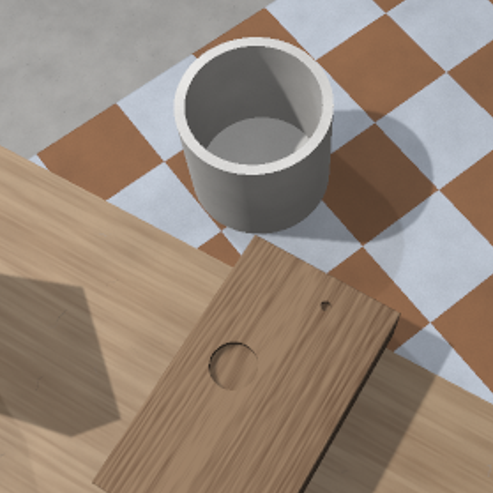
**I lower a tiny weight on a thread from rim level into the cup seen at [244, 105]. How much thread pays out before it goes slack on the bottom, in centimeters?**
6.0 cm

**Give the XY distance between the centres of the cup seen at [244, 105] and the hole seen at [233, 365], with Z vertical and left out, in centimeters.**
10.9 cm

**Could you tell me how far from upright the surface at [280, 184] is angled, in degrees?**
0°

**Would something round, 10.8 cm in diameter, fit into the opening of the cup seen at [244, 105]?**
no

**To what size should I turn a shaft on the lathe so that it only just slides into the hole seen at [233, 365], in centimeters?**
2.1 cm

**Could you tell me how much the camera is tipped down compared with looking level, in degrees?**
67°

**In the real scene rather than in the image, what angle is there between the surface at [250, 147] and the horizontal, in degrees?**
0°

